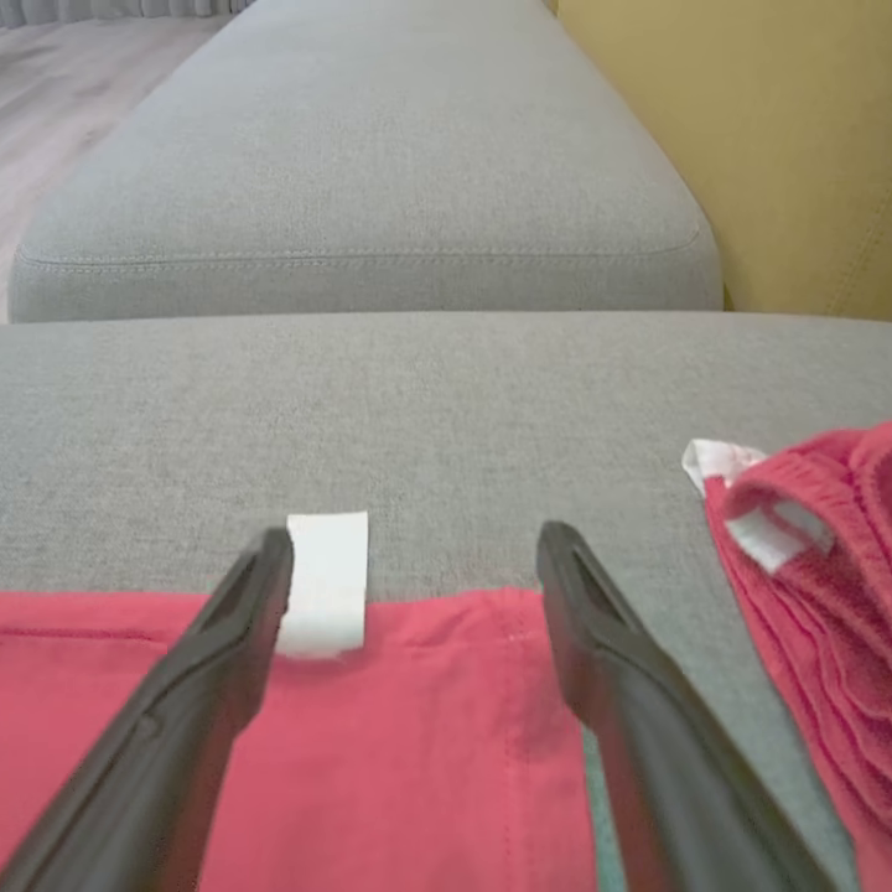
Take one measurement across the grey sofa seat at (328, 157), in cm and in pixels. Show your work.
True span ~ 48.6 cm
Opposite edges: (82, 162), (660, 151)
Span in the image = sqrt((660 - 82)**2 + (162 - 151)**2) = 578 px
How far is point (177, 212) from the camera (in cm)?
43.4
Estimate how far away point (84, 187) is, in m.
0.468
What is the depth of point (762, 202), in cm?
44.7
